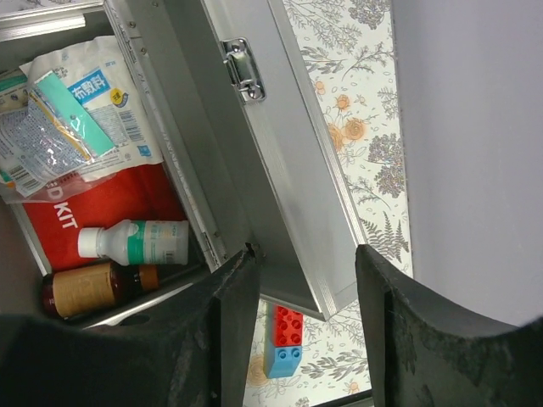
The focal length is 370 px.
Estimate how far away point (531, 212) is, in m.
0.380
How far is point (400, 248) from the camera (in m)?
0.523
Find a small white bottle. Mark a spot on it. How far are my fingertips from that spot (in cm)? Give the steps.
Where the fingertips would meet: at (307, 252), depth ≈ 14.9 cm
Small white bottle: at (140, 242), depth ≈ 35.2 cm
Forward = object depth − fingertip depth = 35.2 − 14.9 = 20.3 cm
Right of the fingertips ≈ -16.2 cm
Down from the fingertips ≈ 1.5 cm
Total distance = √(forward² + right² + down²) = √(20.3² + (-16.2)² + 1.5²) = 26.0 cm
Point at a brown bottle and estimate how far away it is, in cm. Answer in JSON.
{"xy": [95, 287], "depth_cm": 34.6}
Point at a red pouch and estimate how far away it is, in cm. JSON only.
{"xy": [135, 197], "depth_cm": 38.2}
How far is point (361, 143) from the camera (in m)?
0.502
